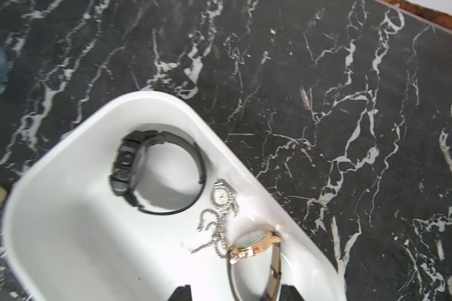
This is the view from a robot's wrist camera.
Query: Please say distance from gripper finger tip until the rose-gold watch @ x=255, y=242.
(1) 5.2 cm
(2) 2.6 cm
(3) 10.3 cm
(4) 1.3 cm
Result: 3
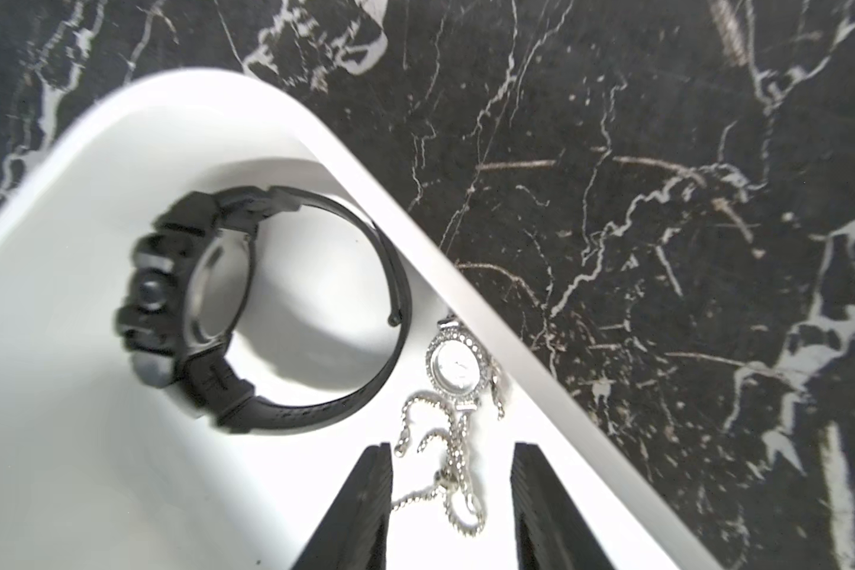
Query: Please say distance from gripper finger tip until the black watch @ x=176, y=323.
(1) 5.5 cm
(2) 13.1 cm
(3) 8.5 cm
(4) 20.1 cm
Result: 3
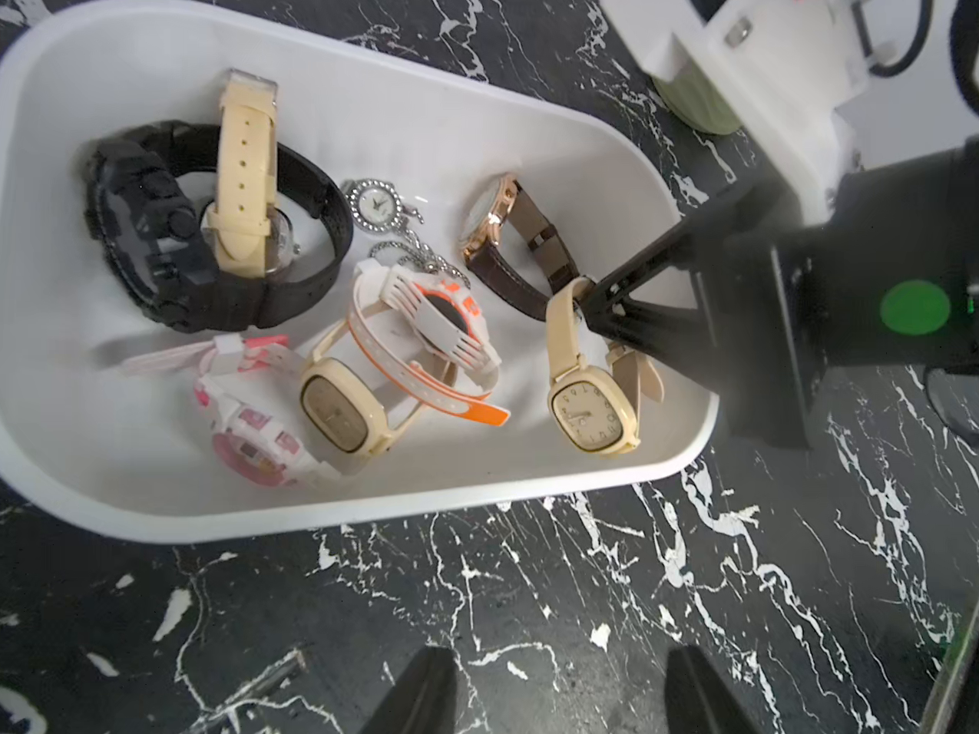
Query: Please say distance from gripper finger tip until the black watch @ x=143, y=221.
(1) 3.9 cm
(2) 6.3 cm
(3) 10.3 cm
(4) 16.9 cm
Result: 4
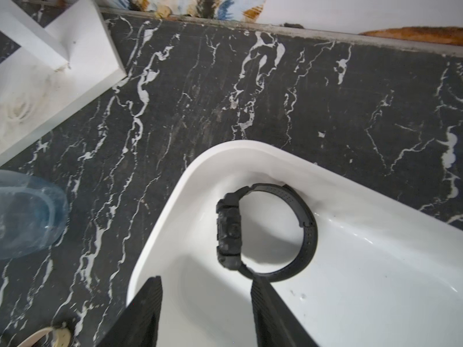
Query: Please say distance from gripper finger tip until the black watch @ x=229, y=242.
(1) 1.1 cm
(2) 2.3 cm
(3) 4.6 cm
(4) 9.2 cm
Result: 3
